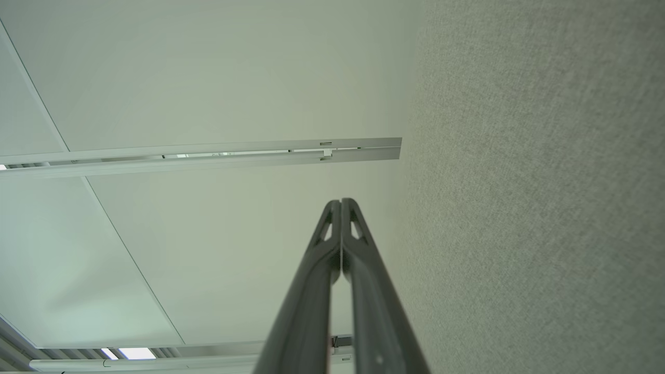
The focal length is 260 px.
The depth of the point at (156, 255) is 97.8 cm.
The depth of the point at (254, 285) is 108.7 cm.
The depth of the point at (503, 210) is 17.8 cm.
